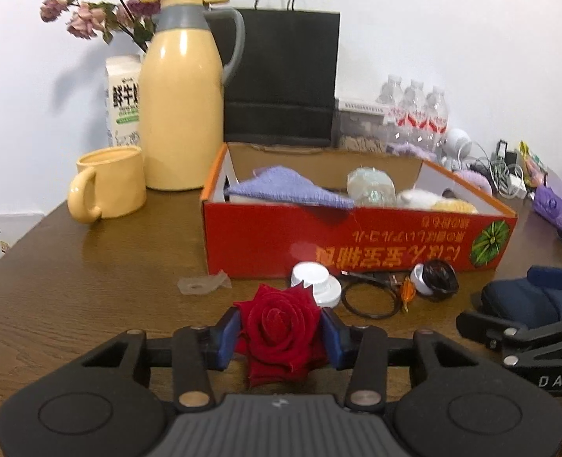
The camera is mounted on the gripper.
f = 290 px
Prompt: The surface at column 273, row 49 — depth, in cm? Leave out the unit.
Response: 48.6

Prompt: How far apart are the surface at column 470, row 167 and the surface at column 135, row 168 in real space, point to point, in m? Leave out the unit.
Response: 0.790

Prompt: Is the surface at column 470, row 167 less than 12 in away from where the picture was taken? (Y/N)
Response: N

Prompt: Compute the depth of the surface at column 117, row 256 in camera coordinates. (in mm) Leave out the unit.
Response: 265

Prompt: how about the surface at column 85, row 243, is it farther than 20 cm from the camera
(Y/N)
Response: Y

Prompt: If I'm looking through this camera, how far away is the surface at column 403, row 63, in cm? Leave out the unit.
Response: 59.2

